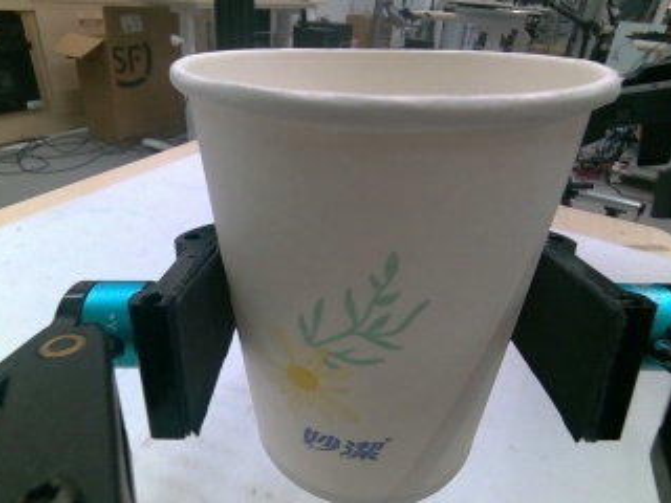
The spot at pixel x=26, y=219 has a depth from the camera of 36.8 cm.
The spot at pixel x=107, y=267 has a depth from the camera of 31.7 cm.
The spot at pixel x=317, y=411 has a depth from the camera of 8.0 cm.
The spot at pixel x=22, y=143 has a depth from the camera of 230.5 cm.
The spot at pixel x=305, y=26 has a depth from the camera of 372.1 cm.
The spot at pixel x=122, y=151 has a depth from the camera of 230.2 cm.
